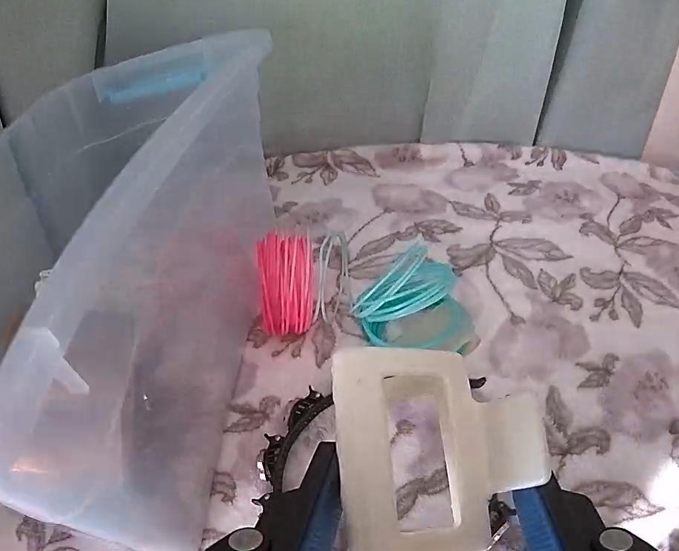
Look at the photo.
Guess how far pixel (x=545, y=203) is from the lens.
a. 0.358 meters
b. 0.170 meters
a
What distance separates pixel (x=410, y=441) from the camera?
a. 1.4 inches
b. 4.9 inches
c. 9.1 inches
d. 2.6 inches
c
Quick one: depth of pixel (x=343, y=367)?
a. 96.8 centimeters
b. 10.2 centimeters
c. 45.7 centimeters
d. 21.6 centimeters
b
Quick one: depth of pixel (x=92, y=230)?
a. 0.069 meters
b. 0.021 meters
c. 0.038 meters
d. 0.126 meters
d
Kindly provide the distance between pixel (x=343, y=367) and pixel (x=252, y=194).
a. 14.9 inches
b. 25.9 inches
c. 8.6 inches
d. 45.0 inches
c
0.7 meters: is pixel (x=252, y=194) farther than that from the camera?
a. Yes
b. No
b
